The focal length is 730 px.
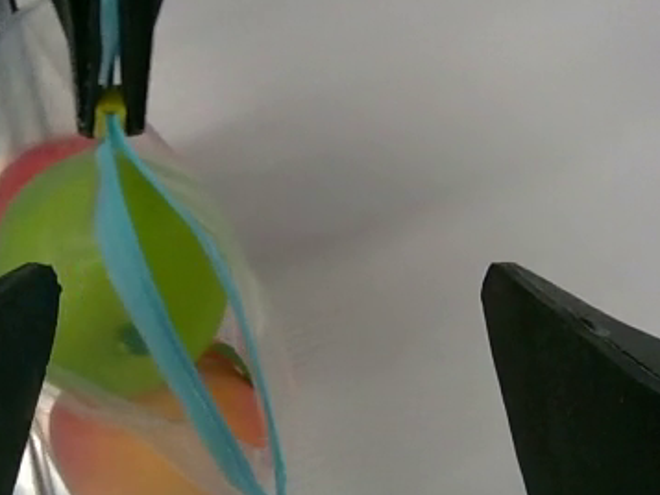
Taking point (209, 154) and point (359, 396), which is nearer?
point (359, 396)

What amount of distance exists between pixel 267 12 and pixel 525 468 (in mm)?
386

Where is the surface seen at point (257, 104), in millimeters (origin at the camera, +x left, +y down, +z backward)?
(45, -89, -442)

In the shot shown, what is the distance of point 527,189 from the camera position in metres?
0.442

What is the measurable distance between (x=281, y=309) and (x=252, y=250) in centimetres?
3.8

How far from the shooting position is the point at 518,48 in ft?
1.534

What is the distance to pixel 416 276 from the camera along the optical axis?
421mm

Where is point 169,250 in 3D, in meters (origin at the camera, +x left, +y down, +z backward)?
(0.047, 0.001, -0.210)

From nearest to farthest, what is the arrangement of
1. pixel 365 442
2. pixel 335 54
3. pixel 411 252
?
pixel 365 442 → pixel 411 252 → pixel 335 54

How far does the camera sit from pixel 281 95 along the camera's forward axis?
444 millimetres

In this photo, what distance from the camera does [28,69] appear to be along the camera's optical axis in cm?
42.4

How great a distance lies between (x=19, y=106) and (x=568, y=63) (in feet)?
1.133

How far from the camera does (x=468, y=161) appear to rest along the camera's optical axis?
44.3 centimetres

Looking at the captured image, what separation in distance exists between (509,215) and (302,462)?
0.185 metres

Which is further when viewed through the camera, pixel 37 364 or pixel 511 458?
pixel 511 458

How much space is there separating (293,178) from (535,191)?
0.478 feet

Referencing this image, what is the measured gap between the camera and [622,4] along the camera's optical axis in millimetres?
484

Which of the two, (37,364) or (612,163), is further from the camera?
(612,163)

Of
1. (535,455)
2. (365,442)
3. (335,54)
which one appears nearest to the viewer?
(535,455)

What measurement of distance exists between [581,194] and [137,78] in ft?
1.066

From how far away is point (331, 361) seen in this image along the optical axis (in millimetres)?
405

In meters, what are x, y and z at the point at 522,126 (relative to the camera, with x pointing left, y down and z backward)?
(-0.119, -0.076, -0.453)

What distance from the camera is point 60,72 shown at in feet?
1.370
